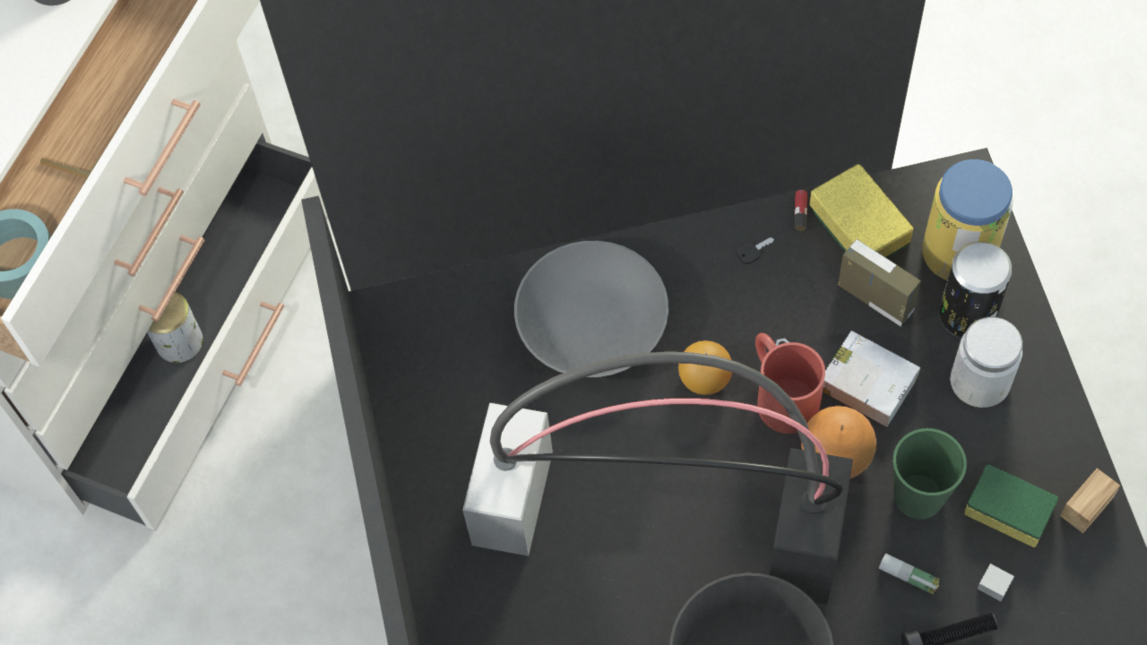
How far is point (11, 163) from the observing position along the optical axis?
91.88 inches

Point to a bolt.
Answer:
[952,632]

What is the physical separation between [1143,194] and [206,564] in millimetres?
1584

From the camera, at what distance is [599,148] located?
261.8 cm

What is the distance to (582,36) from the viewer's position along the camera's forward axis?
7.808ft

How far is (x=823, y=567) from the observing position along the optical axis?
197.2 cm

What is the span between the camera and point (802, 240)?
2.283m

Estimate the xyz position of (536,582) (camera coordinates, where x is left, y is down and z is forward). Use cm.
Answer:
(4.1, 28.9, 209.9)

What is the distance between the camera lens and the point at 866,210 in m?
2.255

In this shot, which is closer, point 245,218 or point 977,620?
point 977,620

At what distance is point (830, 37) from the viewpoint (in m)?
2.510

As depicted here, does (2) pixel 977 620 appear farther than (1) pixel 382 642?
No

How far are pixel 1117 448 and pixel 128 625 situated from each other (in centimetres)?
149.5

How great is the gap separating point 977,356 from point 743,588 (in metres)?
0.366

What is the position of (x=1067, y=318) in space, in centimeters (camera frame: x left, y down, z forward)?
(-76.9, -0.6, 294.7)

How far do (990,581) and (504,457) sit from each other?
0.546 metres

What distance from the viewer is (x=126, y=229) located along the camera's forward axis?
266.0 centimetres
